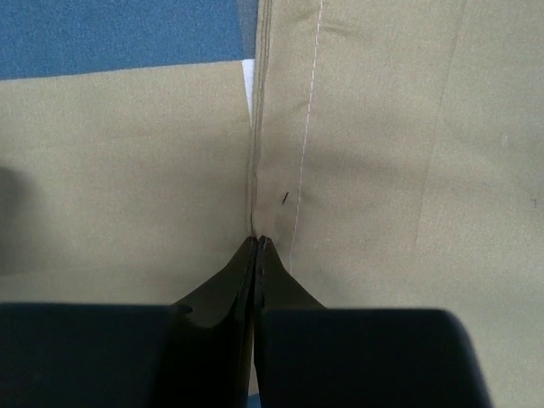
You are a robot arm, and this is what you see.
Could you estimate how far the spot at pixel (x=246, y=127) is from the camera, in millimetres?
137 millimetres
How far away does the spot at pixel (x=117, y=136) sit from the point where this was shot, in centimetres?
13.5 centimetres
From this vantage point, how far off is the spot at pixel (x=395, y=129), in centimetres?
14.0 centimetres
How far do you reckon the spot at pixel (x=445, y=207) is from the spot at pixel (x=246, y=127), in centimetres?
9.0 centimetres
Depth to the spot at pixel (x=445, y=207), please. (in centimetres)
14.8 centimetres
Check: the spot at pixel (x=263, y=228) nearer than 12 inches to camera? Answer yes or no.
yes
